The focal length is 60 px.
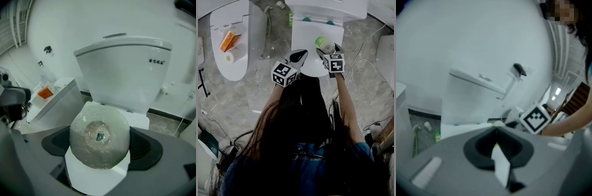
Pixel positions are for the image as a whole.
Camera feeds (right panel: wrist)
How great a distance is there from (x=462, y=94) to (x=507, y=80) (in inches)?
27.90

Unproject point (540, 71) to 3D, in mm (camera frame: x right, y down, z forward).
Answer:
(1271, -723, 1220)

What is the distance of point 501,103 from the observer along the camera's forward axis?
3.424 feet

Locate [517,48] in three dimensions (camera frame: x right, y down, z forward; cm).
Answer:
(30.0, -65.7, 59.4)

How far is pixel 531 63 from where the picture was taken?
0.875 meters

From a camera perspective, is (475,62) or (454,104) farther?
(475,62)

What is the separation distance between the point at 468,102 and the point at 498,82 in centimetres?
55.7

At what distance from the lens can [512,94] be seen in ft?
3.469

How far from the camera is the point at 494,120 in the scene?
49.02 inches

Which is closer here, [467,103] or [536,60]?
[467,103]

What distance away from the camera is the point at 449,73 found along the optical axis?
0.589 ft

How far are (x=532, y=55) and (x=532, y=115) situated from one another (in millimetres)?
1177

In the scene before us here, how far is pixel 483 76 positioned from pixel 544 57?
5.786ft

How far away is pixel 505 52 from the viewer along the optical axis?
568 mm

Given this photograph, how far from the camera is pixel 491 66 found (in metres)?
0.594

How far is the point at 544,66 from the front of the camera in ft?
3.913

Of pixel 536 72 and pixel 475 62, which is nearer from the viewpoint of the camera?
pixel 475 62

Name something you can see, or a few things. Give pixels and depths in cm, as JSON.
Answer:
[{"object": "small black fitting", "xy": [519, 69], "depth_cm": 77.5}]
